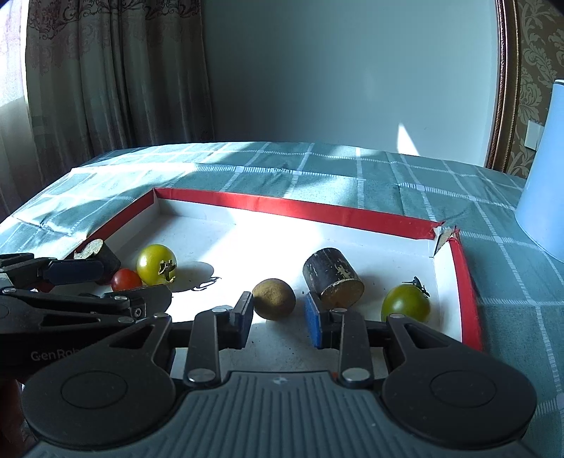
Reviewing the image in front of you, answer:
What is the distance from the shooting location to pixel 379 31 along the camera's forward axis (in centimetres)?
66.2

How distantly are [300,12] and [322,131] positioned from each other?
513mm

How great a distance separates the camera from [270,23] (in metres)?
0.81

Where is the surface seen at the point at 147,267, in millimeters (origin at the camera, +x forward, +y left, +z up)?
(185, 101, -25)

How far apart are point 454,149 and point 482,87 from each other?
0.852 feet

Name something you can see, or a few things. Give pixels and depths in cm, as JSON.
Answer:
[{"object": "tray floor", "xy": [268, 233], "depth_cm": 25.2}, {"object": "brown round fruit", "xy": [274, 298], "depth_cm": 15.0}, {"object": "dark cylinder", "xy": [333, 278], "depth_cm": 15.9}, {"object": "small green tomato", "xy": [405, 303], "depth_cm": 14.4}]

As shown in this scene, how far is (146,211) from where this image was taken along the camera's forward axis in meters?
0.28

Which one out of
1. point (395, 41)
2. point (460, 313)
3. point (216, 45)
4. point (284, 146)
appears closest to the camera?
point (460, 313)

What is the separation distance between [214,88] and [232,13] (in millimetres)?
388

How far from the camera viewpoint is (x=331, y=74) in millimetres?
840

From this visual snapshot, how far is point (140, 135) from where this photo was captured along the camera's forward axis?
89.1 cm

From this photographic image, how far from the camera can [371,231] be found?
22.4cm

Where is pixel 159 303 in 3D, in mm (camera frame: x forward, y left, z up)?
(153, 76, -44)

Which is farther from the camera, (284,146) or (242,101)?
(242,101)

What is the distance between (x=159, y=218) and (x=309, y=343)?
225mm

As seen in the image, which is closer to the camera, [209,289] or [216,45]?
[209,289]

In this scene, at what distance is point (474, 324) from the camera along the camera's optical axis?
0.396ft

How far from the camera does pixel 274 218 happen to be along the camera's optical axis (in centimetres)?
25.0
